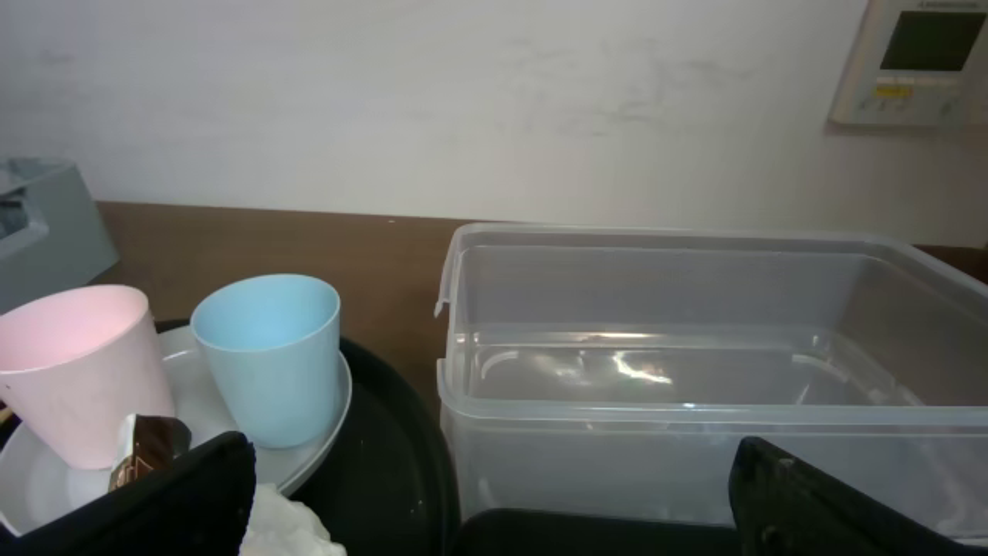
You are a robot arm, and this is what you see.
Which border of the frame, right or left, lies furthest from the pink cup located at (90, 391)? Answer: right
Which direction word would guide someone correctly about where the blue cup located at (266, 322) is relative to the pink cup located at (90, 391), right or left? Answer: right
